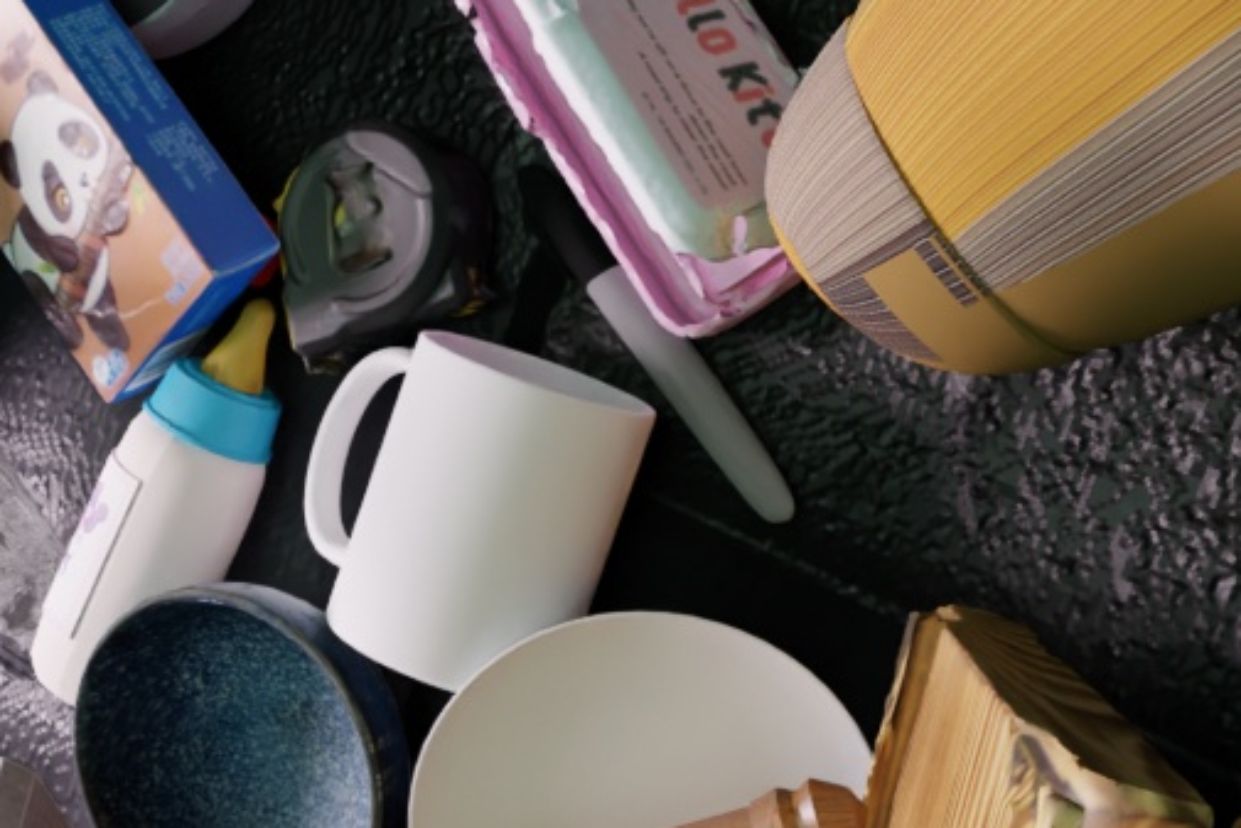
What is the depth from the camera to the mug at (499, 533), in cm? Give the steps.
Opposite edges: (513, 349), (395, 671)
Physical size parallel to the image plane ≈ 10.4 cm
Size in the image = √((513 − 395)² + (671 − 349)²) = 343 px
Focal length ≈ 2250 px
Distance = focal length × physical size ÷ size in the image = 2250 × 10.4 ÷ 343 = 68.2 cm
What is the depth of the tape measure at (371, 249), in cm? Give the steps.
Opposite edges: (355, 127), (355, 358)
Physical size parallel to the image plane ≈ 7.4 cm
Size in the image = 358 − 127 = 231 px
Distance = focal length × physical size ÷ size in the image = 2250 × 7.4 ÷ 231 = 72.1 cm
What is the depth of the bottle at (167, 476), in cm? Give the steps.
Opposite edges: (260, 299), (75, 701)
Physical size parallel to the image plane ≈ 14.6 cm
Size in the image = √((260 − 75)² + (701 − 299)²) = 443 px
Distance = focal length × physical size ÷ size in the image = 2250 × 14.6 ÷ 443 = 74.2 cm
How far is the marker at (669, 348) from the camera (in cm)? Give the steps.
Opposite edges: (522, 168), (793, 520)
Physical size parallel to the image plane ≈ 13.5 cm
Size in the image = √((793 − 522)² + (520 − 168)²) = 444 px
Distance = focal length × physical size ÷ size in the image = 2250 × 13.5 ÷ 444 = 68.4 cm
